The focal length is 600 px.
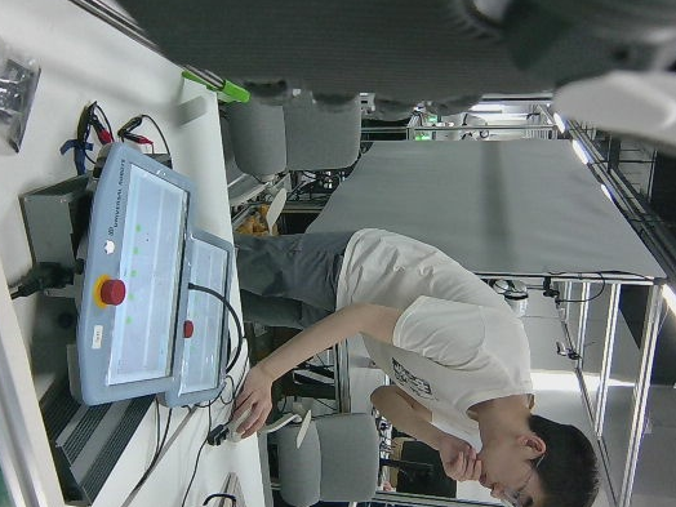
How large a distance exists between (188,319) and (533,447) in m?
0.74

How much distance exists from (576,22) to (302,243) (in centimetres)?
145.2

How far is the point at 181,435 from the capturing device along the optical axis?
3.355ft

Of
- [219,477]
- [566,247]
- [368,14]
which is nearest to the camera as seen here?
[368,14]

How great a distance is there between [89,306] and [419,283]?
0.86 meters

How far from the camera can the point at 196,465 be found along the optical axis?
3.547ft

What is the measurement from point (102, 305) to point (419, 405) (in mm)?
993

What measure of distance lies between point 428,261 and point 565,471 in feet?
1.71

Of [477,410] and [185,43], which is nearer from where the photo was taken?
[185,43]

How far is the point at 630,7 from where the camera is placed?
0.07 metres

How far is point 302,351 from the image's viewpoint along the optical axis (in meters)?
1.23

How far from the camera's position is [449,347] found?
4.077 ft

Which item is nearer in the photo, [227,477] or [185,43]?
[185,43]

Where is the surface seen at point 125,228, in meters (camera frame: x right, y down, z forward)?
(-0.250, -0.029, 0.701)

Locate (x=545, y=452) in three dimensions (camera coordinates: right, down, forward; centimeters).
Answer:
(41.3, 39.6, 119.8)

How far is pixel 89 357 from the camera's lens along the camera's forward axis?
2.123 ft

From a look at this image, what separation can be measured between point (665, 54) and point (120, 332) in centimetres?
69.3

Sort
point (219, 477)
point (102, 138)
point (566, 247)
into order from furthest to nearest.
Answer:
1. point (566, 247)
2. point (219, 477)
3. point (102, 138)

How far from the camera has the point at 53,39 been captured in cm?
70.9

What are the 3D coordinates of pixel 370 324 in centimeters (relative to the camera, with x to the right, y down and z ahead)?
(7.0, 15.1, 127.6)

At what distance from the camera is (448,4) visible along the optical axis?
0.262ft

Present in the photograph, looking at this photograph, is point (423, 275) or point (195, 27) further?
point (423, 275)

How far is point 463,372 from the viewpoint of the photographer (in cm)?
127.3
